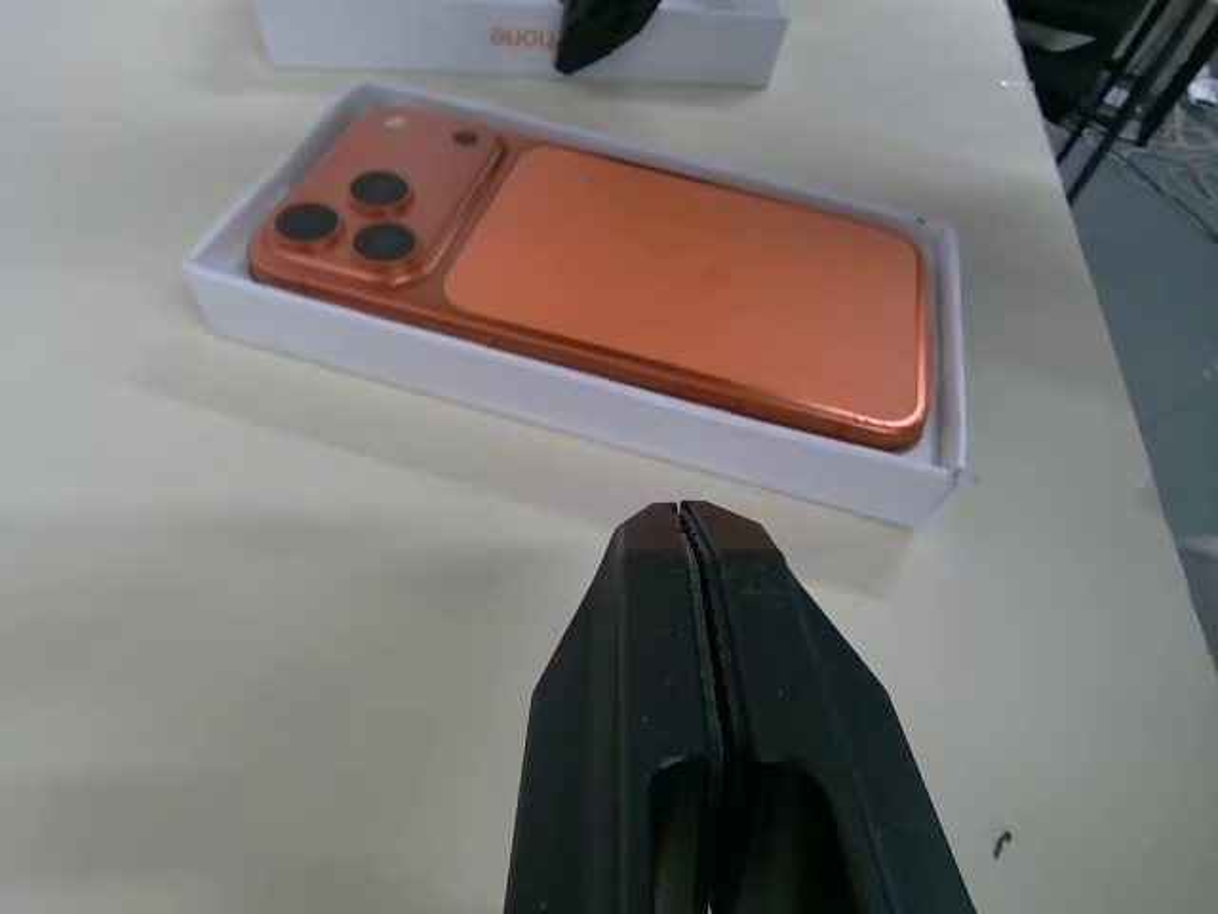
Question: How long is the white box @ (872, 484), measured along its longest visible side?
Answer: 16.8 centimeters

